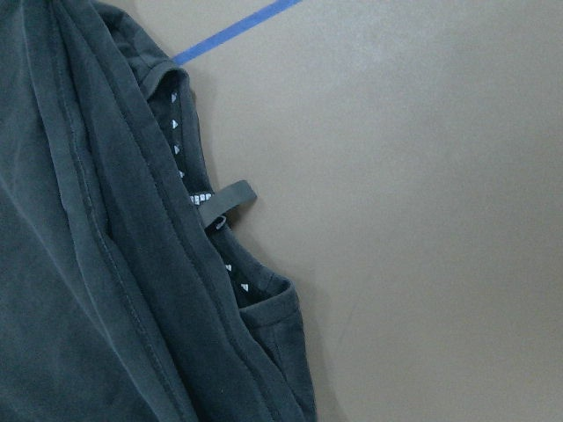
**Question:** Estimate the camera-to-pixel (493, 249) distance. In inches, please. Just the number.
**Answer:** 9.5

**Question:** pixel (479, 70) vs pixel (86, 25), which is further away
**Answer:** pixel (86, 25)

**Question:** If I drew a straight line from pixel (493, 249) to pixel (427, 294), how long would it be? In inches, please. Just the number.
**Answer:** 1.8

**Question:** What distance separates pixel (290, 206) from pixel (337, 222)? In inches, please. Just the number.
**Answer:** 1.3

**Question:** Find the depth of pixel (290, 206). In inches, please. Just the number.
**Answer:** 10.9

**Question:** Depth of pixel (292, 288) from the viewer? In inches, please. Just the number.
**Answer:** 10.1

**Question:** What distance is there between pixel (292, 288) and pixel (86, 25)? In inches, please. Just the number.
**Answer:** 10.4

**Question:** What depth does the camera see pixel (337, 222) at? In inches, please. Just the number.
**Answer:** 10.5

